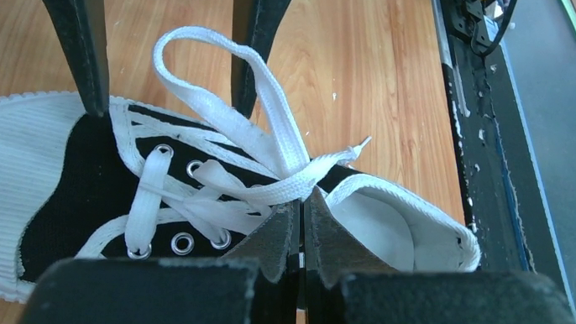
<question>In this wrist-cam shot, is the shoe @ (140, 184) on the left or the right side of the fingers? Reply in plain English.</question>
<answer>Horizontally, the shoe @ (140, 184) is offset from the gripper to the left.</answer>
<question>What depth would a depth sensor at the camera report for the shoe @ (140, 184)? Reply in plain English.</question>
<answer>The camera sees the shoe @ (140, 184) at a depth of 147 millimetres.</answer>
